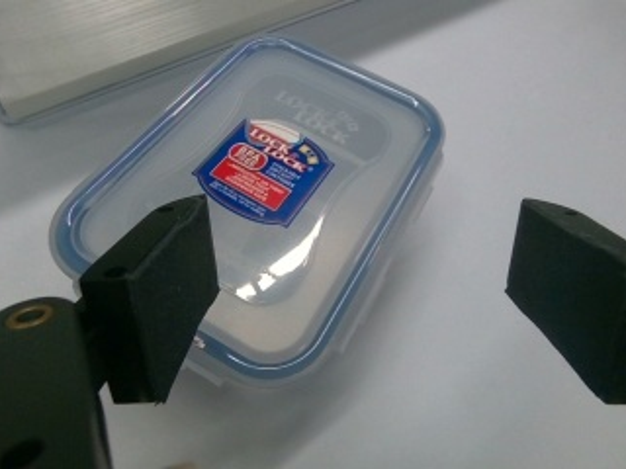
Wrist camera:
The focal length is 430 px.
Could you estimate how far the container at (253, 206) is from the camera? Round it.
5 inches
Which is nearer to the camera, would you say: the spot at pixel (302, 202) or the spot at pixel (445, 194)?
the spot at pixel (302, 202)
